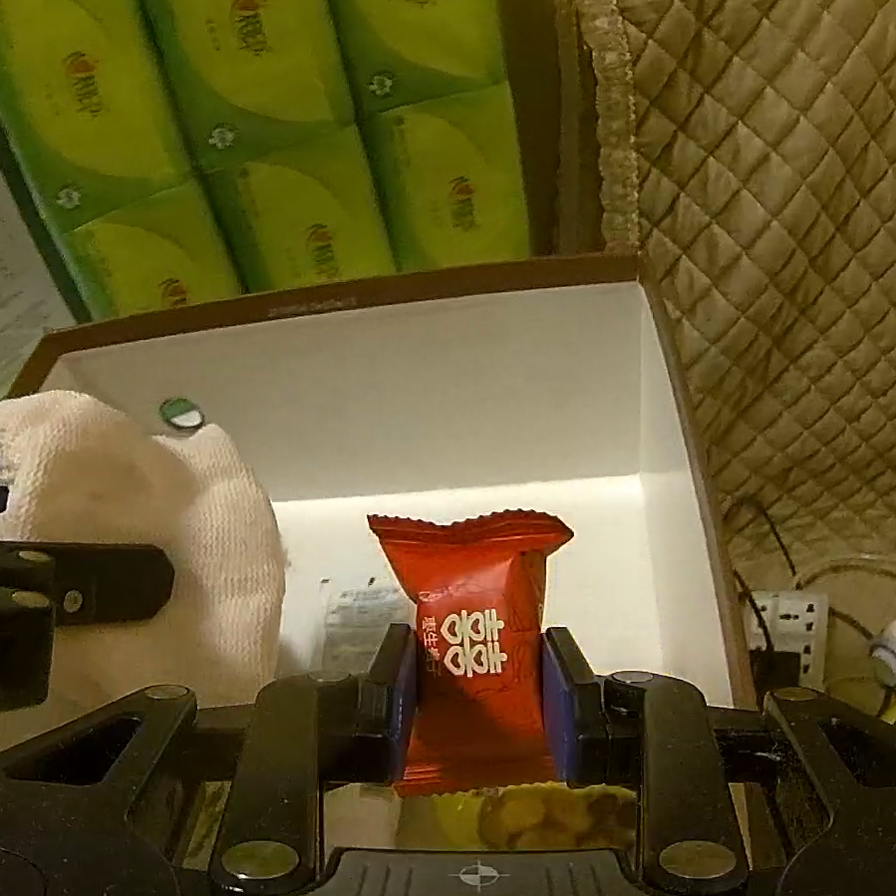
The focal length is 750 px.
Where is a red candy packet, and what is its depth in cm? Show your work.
Pixel: (476, 579)
Endpoints: (470, 520), (494, 785)
Size in pixels = sqrt((494 - 470)^2 + (785 - 520)^2) = 266 px
Physical size ≈ 5.2 cm
Depth = focal length * physical size / size in pixels = 750 * 5.2 / 266 = 14.7 cm
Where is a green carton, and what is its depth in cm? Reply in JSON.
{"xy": [299, 215], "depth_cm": 36.0}
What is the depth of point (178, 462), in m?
0.188
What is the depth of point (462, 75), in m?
0.339
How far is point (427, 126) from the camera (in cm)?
35.2
